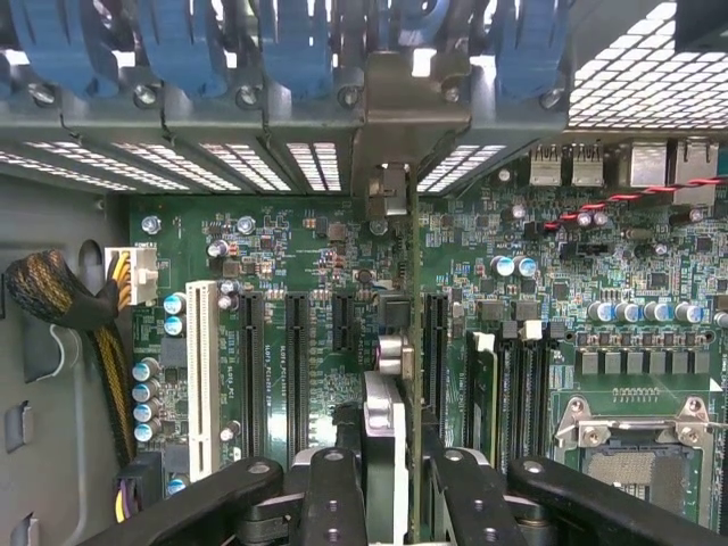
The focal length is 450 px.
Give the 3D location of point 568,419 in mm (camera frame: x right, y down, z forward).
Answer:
(95, 65, 206)

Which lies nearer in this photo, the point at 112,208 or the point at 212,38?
the point at 212,38

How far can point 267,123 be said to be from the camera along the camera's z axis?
91mm

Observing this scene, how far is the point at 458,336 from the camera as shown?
20.3 centimetres

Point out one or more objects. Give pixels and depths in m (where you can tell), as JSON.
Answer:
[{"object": "CPU socket", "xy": [631, 456], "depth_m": 0.207}, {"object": "gpu", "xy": [399, 387]}, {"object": "blue latches", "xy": [289, 46], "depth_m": 0.077}, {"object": "motherboard", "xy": [297, 243], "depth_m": 0.200}]

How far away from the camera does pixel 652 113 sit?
5.75 inches

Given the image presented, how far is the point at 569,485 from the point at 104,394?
0.183 metres

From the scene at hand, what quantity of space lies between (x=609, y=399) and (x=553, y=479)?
0.439ft

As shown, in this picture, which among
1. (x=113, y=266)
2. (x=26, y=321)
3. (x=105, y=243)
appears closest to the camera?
(x=26, y=321)

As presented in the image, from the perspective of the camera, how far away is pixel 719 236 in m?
0.205

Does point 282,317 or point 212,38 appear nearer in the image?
point 212,38

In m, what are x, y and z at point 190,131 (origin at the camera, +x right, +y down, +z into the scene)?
(-0.036, -0.031, 0.094)

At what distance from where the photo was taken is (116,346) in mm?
185

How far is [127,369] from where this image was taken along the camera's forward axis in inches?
7.70

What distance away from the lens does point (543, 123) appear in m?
0.092

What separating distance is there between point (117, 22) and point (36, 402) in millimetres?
131

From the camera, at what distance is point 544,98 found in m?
0.090

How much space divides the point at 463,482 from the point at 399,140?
77 millimetres
